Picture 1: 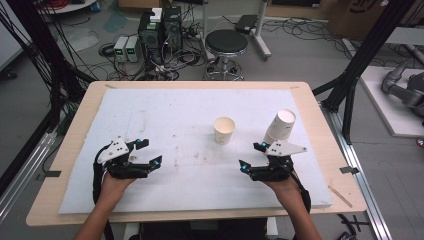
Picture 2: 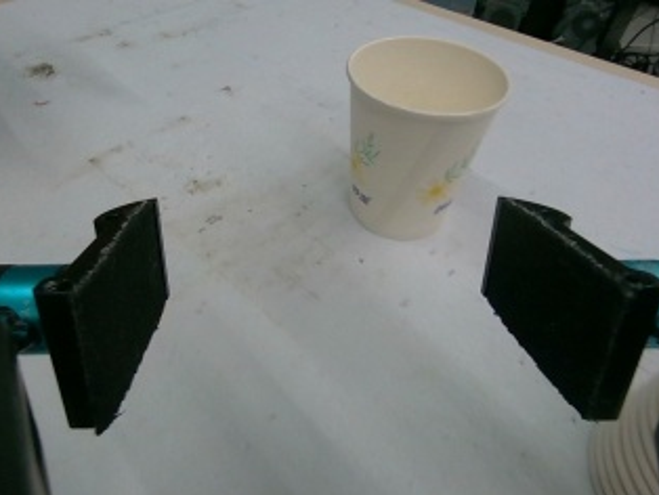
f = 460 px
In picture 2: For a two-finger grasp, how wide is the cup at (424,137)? 0.060 meters
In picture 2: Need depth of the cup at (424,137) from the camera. 0.186 meters
